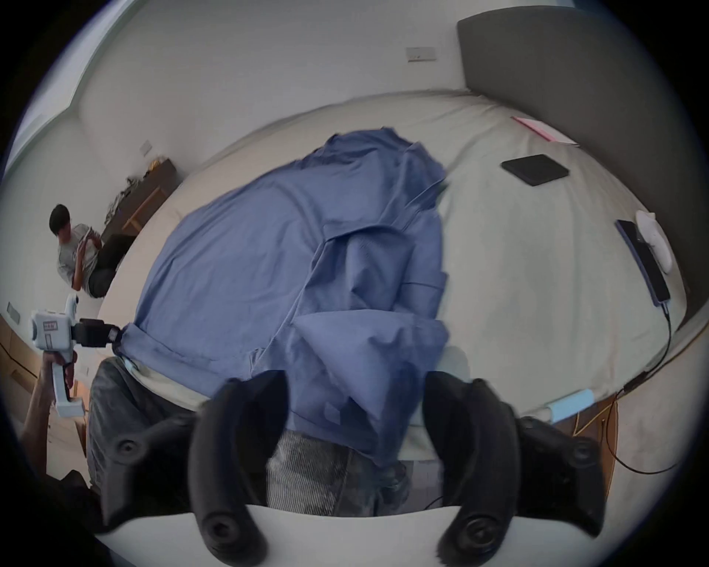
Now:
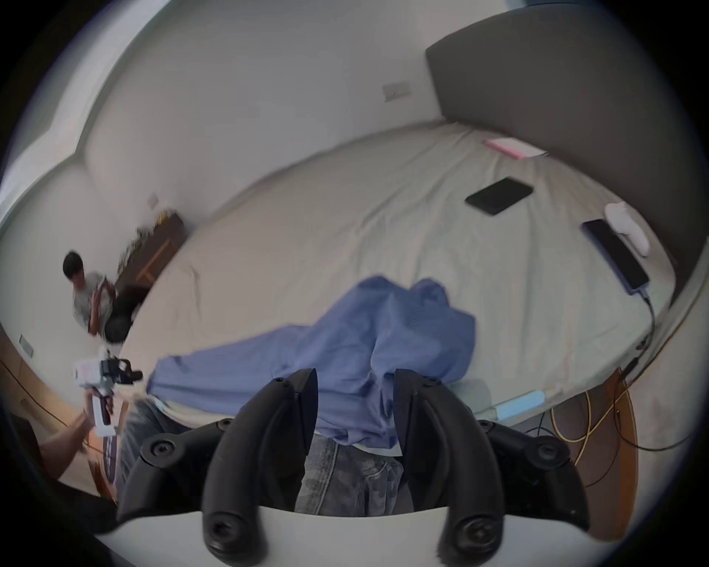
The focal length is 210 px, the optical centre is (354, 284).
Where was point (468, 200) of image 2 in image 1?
[504, 165]
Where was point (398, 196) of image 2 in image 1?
[424, 147]
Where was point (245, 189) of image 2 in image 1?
[244, 137]
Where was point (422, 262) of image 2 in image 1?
[462, 215]
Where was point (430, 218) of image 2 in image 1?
[464, 173]
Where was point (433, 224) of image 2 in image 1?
[469, 180]
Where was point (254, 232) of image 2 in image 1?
[250, 175]
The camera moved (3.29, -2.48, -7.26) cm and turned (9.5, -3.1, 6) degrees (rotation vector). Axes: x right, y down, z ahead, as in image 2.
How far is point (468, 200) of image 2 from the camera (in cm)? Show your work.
In image 1: (504, 165)
Lens distortion: too large to triangulate
Estimated depth ≈ 35.7 cm
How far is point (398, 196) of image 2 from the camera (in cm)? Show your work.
In image 1: (424, 147)
Lens distortion: too large to triangulate
Estimated depth ≈ 46.3 cm
